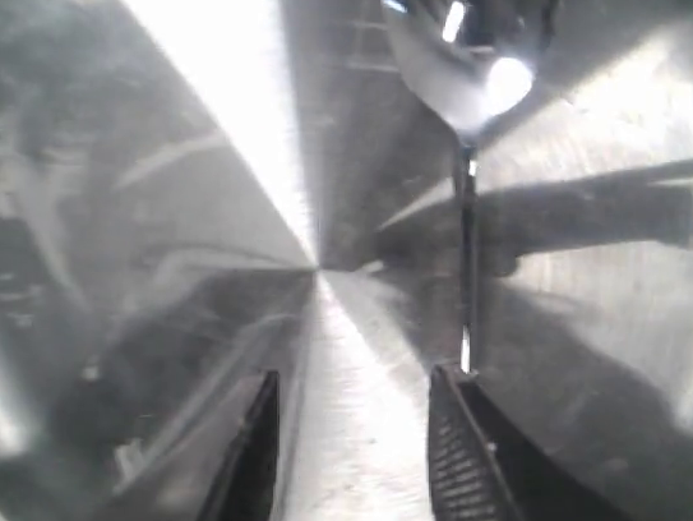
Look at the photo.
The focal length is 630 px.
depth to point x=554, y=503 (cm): 7.4
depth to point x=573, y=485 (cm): 7.9
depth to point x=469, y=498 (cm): 8.9
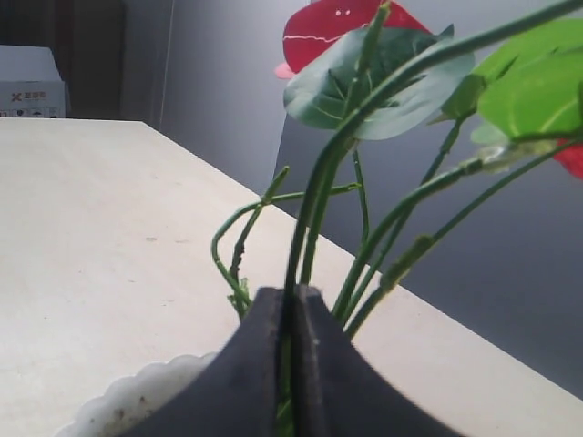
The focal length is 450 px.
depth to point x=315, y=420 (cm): 6.2
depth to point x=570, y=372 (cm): 62.5
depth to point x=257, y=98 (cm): 118.2
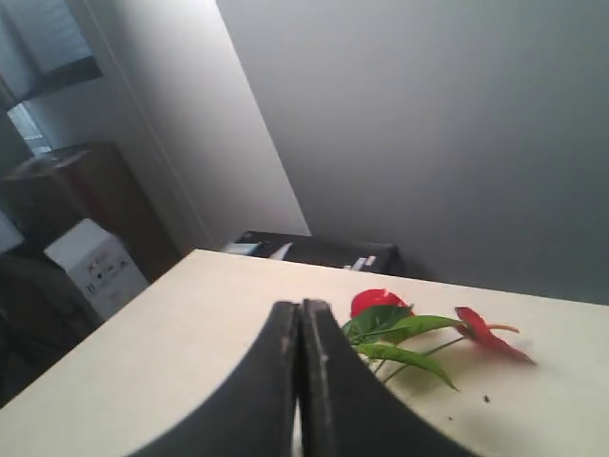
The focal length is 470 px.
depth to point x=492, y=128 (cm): 85.1
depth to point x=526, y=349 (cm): 58.2
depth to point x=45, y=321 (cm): 211.5
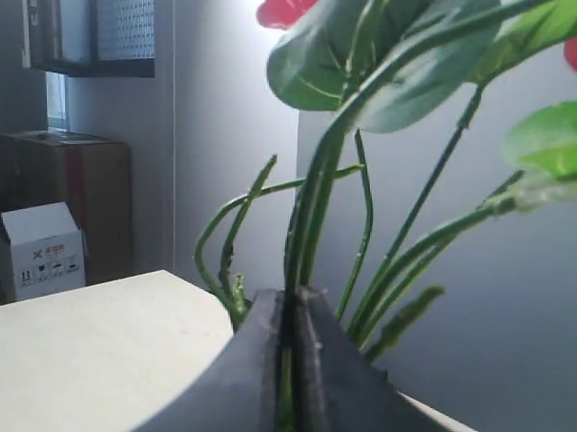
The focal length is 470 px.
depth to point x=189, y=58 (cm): 140.7
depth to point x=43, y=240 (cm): 162.6
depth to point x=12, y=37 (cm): 203.7
